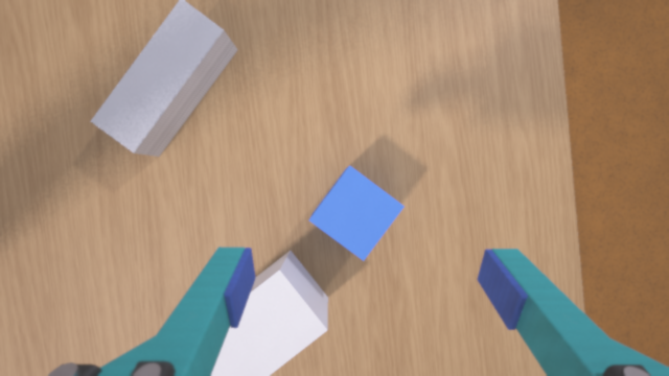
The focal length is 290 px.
Question: To aim at the surface at (469,374), must I shift up or down in what my camera sees?
a. down
b. up
Answer: a. down

Question: Please estimate how far the block at pixel (165,81) lies ahead of the gripper tips along its pointing axis.
a. 555 mm
b. 1123 mm
c. 135 mm
d. 274 mm
Answer: c. 135 mm

Question: For alignment with the block at pixel (275,321), what lateral step should the arm take?
a. 48 mm to the right
b. 48 mm to the left
Answer: b. 48 mm to the left

Question: Work out how the tool tip must move in its own frame to touch the surface at (554,76).
a. 166 mm to the left / 44 mm up / 177 mm forward
b. 166 mm to the right / 44 mm down / 177 mm forward
c. 166 mm to the left / 44 mm down / 177 mm forward
d. 166 mm to the right / 44 mm up / 177 mm forward
Answer: d. 166 mm to the right / 44 mm up / 177 mm forward

Question: gripper pushed 200 mm where it points... still short of the surface at (469,374)?
a. Yes
b. No
Answer: b. No

